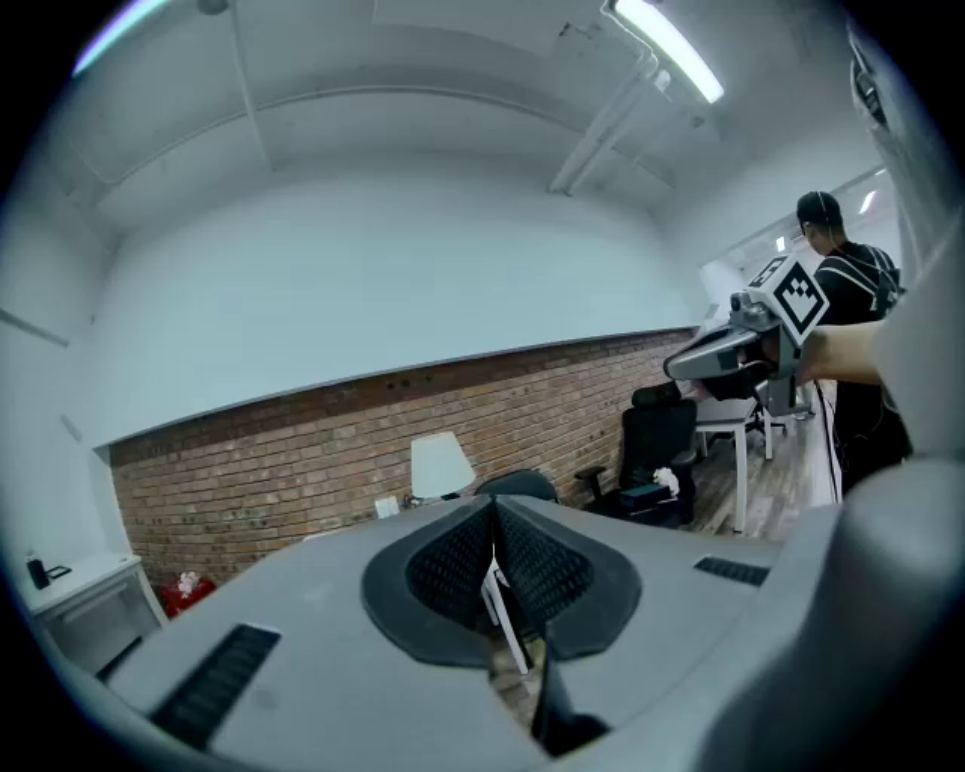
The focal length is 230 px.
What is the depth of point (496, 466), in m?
1.172
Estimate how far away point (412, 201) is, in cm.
111.0
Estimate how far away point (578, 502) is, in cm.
129.2
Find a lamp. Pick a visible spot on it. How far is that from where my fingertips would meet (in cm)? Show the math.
Where the fingertips would meet: at (501, 490), depth ≈ 11.0 cm
Lamp: at (441, 465), depth ≈ 67.5 cm
Forward = object depth - fingertip depth = 67.5 - 11.0 = 56.5 cm
Right of the fingertips ≈ -14.6 cm
Down from the fingertips ≈ 19.2 cm
Straight-line distance = sqrt(forward^2 + right^2 + down^2) = sqrt(56.5^2 + (-14.6)^2 + 19.2^2) = 61.4 cm
